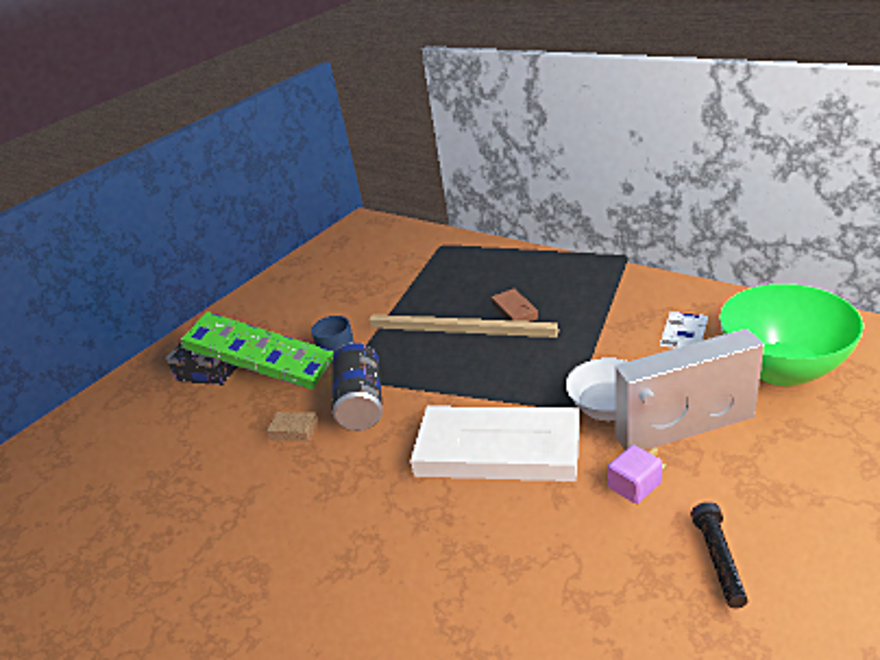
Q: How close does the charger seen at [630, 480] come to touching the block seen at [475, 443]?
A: 1.5 in
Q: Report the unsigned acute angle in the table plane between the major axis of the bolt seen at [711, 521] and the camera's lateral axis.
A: 90 deg
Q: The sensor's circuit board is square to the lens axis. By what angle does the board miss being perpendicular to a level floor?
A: 34 deg
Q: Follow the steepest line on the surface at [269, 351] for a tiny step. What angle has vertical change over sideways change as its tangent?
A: 17 deg
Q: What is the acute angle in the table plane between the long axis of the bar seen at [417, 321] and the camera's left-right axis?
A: 17 deg
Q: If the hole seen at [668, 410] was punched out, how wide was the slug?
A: 2.1 in
